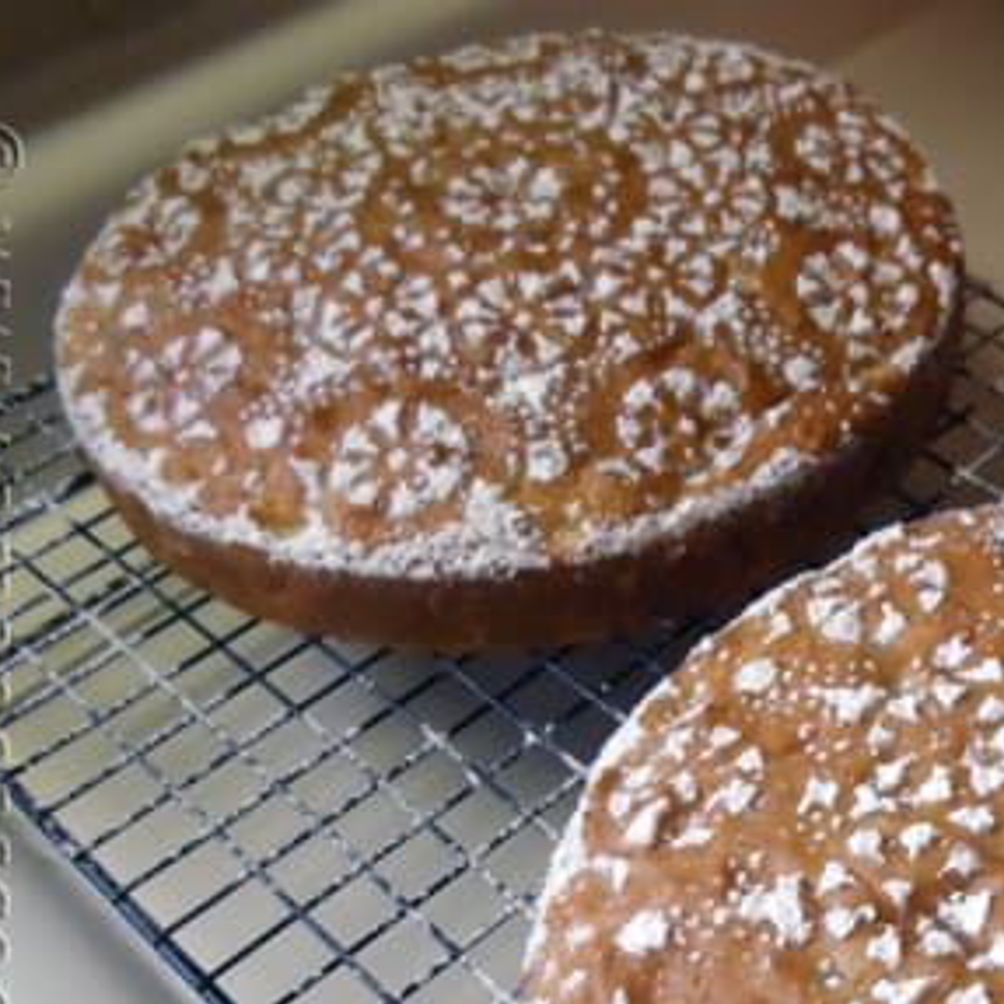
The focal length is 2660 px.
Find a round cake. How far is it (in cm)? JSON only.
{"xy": [519, 341], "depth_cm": 64.1}
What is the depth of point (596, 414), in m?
0.64
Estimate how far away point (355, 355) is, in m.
0.64
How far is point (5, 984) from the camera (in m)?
0.62
